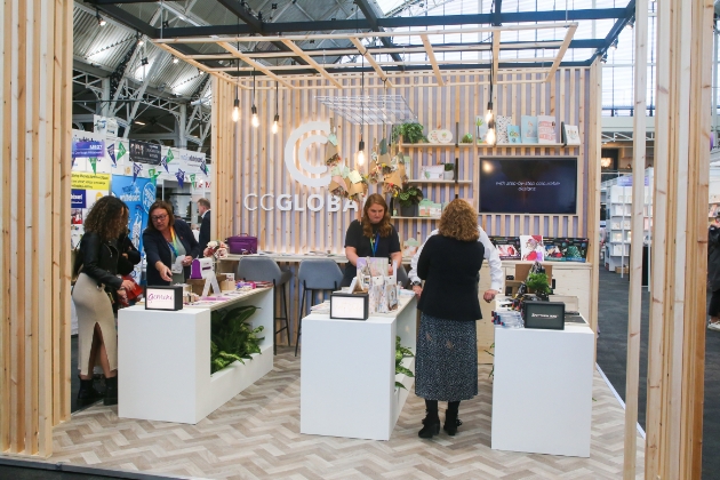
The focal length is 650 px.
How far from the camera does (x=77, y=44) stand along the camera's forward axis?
11.8m

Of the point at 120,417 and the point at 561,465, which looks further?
the point at 120,417

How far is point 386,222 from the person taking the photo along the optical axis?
5500 mm

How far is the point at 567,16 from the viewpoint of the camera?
558cm

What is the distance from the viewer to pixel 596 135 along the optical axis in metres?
6.24

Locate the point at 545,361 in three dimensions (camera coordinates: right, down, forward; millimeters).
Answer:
(1121, 735, 3906)

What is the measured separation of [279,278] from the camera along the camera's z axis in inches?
253

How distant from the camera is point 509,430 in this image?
400 centimetres

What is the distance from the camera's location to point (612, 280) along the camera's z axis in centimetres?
1462

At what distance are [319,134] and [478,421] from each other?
3.78 meters

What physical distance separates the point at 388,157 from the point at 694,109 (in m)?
3.60

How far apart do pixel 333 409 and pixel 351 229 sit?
1.87 meters

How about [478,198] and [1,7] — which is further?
[478,198]

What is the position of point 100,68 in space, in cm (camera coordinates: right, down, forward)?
(-526, -348, 1309)

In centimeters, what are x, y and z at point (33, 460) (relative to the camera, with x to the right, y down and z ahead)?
(-185, 125, 366)

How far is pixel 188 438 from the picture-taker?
414cm

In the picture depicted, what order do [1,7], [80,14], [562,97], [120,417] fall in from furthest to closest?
[80,14] → [562,97] → [120,417] → [1,7]

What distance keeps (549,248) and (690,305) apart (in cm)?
372

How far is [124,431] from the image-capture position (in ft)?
13.9

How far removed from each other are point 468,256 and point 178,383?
2.12 m

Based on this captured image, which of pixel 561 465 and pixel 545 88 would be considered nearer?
pixel 561 465

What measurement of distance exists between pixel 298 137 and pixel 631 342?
5.00 m

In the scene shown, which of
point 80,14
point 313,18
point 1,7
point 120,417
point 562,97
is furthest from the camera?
point 313,18
